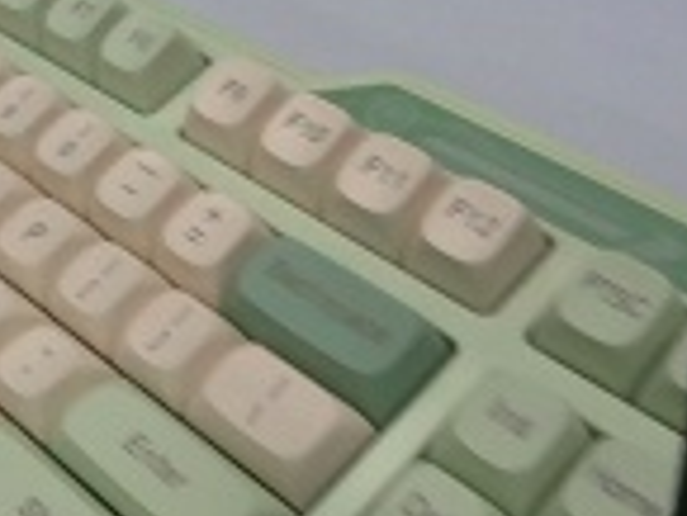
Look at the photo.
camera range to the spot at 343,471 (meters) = 0.159
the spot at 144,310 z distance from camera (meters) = 0.178
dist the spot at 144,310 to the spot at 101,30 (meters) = 0.075
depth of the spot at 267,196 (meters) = 0.196
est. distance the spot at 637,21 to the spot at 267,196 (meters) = 0.123
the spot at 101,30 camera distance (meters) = 0.222
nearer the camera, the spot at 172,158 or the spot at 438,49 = spot at 172,158
